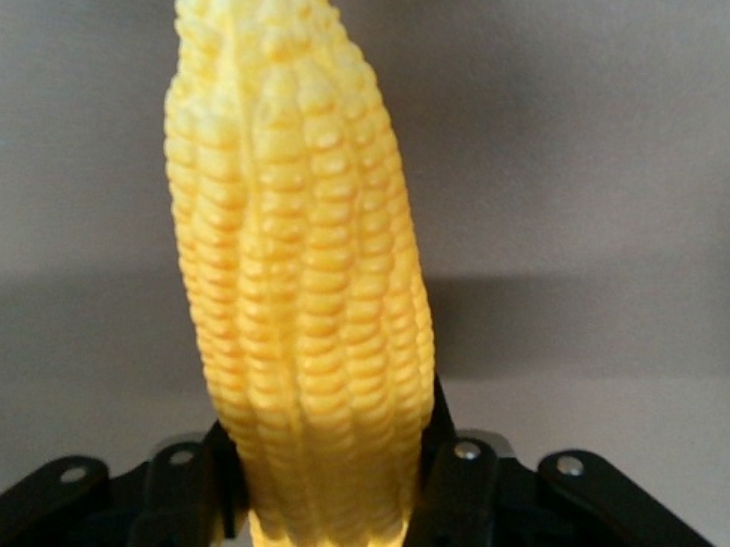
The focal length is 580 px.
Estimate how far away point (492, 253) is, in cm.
14.8
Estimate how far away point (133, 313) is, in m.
0.164
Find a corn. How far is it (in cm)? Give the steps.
Location: (292, 209)
Endpoints: (175, 224), (403, 182)
Size in pixels = sqrt((403 - 175)^2 + (224 - 182)^2) = 232 px
Real size: about 3.9 cm
Distance = focal length * real size / size in pixels = 580 * 3.9 / 232 = 9.8 cm
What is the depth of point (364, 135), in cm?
9.3
